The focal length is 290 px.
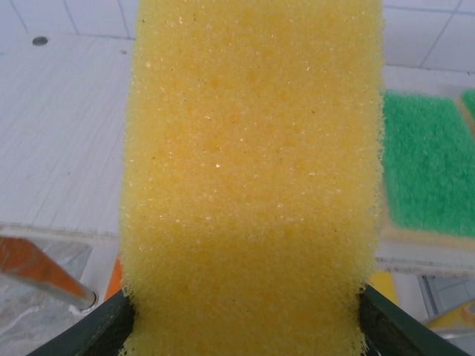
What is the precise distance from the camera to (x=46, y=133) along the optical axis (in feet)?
0.642

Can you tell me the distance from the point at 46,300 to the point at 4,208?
0.383 meters

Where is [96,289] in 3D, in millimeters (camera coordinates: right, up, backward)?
(-202, -156, -405)

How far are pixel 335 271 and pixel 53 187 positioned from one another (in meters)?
0.167

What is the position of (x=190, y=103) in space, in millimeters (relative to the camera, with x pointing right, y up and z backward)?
(-13, 20, -75)

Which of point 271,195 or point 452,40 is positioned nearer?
point 271,195

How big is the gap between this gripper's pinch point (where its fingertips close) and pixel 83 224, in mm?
110

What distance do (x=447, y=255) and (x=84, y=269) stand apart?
1.443 ft

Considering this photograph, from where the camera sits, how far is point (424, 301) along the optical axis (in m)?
0.425

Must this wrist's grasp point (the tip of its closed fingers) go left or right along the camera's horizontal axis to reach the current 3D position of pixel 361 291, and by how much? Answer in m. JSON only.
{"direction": "right", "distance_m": 0.031}

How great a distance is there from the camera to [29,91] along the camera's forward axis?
0.220 metres

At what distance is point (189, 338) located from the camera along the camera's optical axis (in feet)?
0.246

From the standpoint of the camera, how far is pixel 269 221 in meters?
0.077

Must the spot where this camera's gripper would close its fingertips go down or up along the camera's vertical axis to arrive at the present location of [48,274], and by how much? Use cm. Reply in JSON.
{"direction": "down", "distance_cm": 6.7}

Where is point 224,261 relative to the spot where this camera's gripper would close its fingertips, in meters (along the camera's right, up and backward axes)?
(-0.006, 0.013, 0.019)

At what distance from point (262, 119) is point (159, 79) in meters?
0.029

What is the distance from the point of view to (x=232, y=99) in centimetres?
7.6

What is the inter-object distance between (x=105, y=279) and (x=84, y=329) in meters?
0.396

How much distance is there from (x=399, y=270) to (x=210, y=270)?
13.4cm

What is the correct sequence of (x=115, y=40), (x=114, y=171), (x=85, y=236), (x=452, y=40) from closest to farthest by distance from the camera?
(x=85, y=236)
(x=114, y=171)
(x=115, y=40)
(x=452, y=40)

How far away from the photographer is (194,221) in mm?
77

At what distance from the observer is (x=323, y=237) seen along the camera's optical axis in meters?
0.076

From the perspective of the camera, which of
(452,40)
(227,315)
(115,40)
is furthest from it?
(452,40)

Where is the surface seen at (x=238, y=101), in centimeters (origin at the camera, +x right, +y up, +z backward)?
(0.0, 2.0, -7.6)

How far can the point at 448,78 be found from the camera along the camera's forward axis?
266 millimetres

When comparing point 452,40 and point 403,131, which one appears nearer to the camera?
point 403,131
